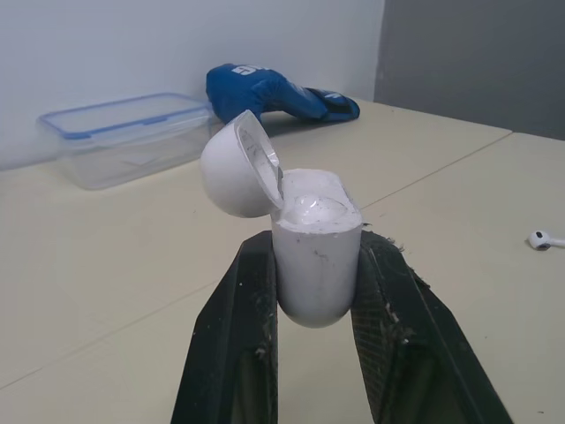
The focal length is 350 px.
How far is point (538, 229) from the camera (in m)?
0.324
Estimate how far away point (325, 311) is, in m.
0.079
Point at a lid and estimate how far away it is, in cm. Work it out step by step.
Location: (242, 172)
Edge pixels: (223, 128), (258, 215)
Size in pixels = sqrt((258 - 223)**2 + (215 - 128)**2) = 94 px
Actual size ~ 2.0 cm
Depth = focal length * actual size / size in pixels = 350 * 2.0 / 94 = 7.4 cm
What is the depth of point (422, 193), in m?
0.396
